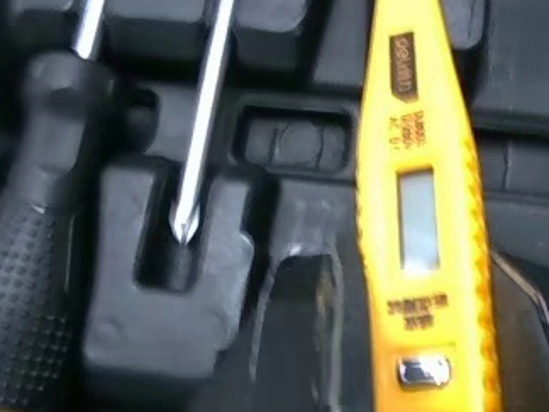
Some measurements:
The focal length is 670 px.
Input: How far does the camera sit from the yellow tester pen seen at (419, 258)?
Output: 8.9cm
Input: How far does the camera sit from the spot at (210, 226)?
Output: 12.8cm
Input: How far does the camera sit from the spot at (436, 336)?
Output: 8.2cm
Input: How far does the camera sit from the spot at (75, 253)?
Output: 12.9cm
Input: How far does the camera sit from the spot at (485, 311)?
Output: 8.2cm
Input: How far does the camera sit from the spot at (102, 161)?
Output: 13.7cm
